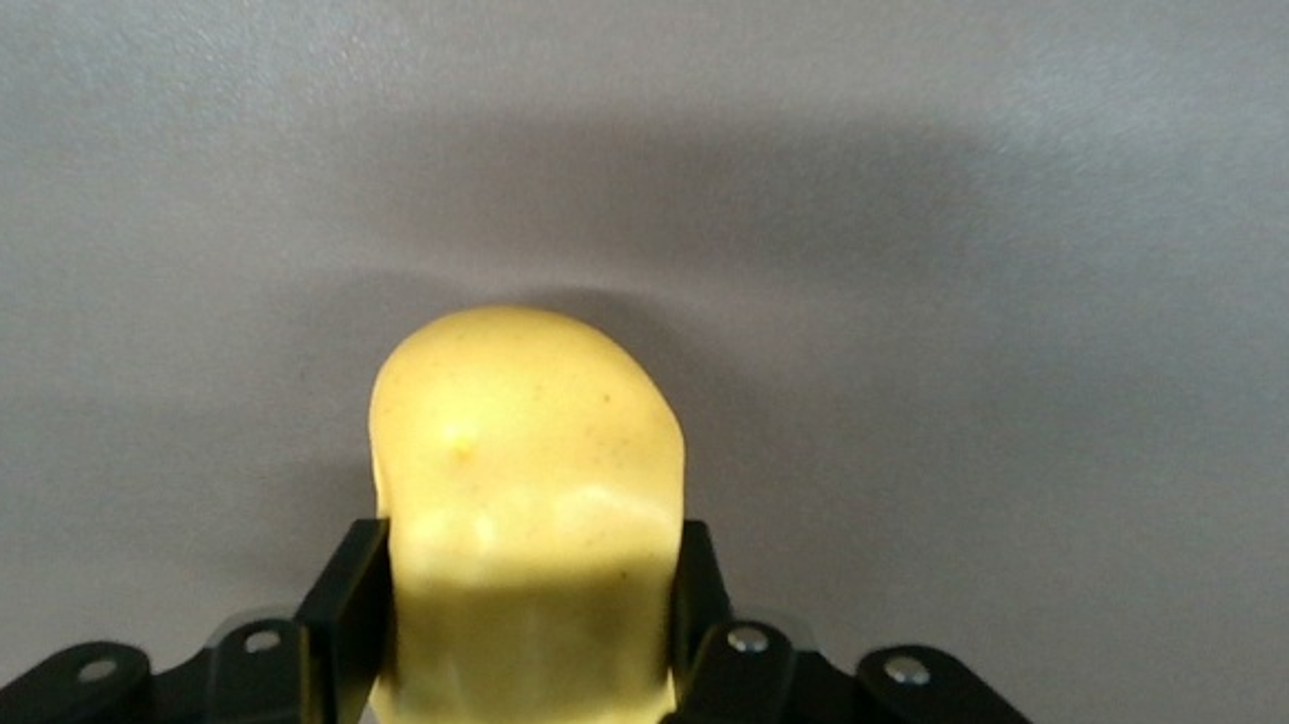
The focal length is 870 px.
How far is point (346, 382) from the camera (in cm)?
17.7
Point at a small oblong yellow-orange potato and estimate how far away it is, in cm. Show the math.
Position in the image: (528, 451)
Opposite edges: (390, 553), (675, 553)
Span in pixels = 675 - 390 = 285 px
Physical span ≈ 4.8 cm
Distance from the camera = focal length * physical span / span in pixels = 870 * 4.8 / 285 = 14.7 cm
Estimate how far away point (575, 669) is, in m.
0.14
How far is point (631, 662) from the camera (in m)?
0.14
